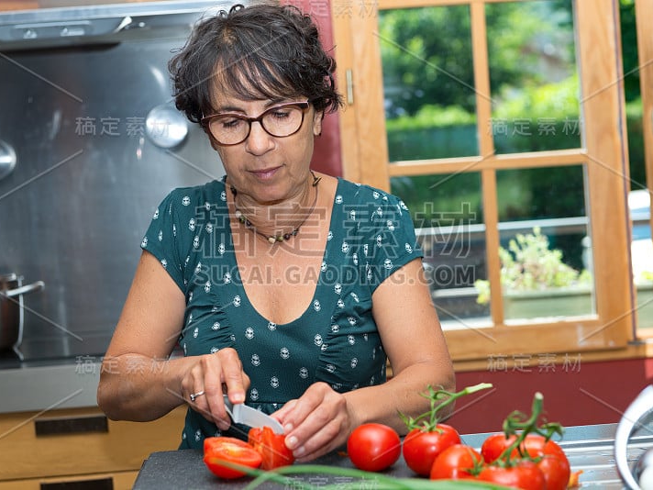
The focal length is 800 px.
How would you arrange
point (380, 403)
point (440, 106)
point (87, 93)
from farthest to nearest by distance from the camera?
point (440, 106), point (87, 93), point (380, 403)

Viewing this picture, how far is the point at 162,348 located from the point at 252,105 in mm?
407

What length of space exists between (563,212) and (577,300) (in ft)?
0.78

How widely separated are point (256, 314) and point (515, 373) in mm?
1015

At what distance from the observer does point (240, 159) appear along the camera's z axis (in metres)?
1.19

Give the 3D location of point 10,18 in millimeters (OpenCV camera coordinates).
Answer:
(-674, -483, 1705)

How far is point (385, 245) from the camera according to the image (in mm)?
1304

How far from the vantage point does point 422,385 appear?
1.13m

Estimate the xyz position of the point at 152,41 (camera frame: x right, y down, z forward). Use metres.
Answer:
(-0.44, -0.52, 2.03)

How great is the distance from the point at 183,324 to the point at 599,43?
1.33 metres

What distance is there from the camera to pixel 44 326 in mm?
2045

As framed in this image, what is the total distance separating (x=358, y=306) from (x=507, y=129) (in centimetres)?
100

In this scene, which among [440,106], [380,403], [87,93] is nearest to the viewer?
[380,403]

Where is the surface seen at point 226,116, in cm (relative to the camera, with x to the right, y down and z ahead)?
(-15, -19, 117)

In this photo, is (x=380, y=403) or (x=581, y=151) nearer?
(x=380, y=403)

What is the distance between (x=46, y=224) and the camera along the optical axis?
206 centimetres

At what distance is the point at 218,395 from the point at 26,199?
126cm

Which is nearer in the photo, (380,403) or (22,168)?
(380,403)

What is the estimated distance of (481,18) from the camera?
2029 millimetres

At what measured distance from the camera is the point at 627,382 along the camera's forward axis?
2.08 metres

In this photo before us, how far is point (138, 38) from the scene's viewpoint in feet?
6.50

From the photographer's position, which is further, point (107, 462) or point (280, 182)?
point (107, 462)

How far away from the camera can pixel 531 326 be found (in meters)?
2.07
